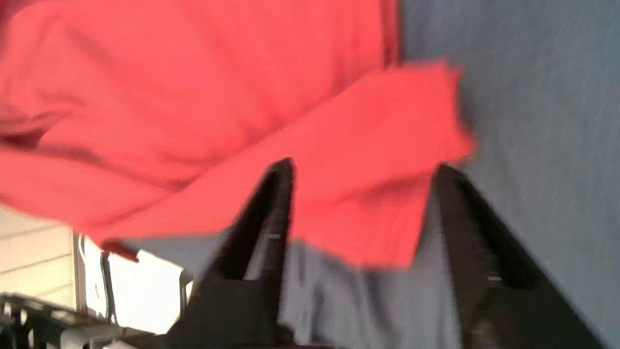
How far away from the viewer does the point at 149,35 sit in centimeters? Tell me briefly.
Approximately 27.2 cm.

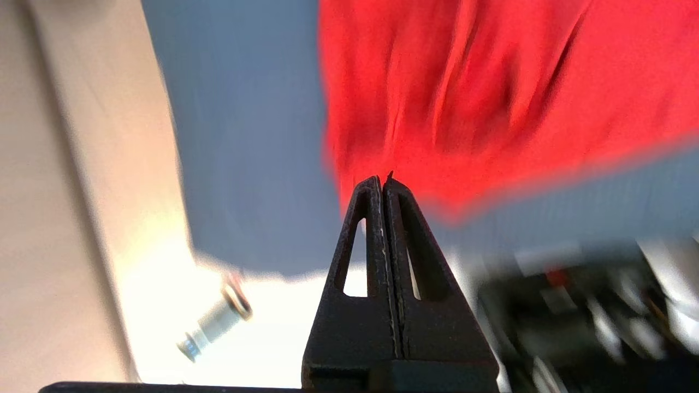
How far away from the viewer does the point at 282,76 sit in centimeters? Tell me briefly.
Approximately 25.9 cm.

